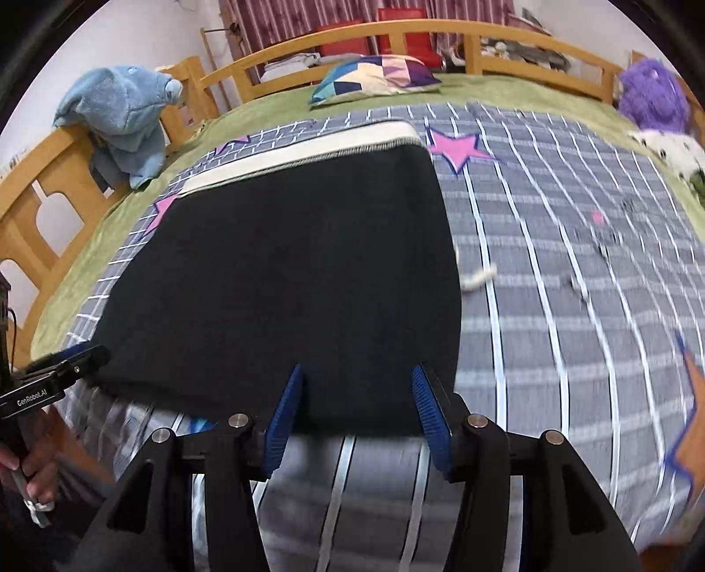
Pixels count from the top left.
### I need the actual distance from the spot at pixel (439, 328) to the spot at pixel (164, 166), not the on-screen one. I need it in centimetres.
94.2 centimetres

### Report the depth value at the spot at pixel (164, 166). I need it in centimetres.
63.2 centimetres

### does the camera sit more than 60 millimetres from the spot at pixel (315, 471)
yes

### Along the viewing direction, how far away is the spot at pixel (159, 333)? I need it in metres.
0.164 metres

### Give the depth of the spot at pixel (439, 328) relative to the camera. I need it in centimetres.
13.6 centimetres

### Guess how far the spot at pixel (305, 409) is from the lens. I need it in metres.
0.126 metres

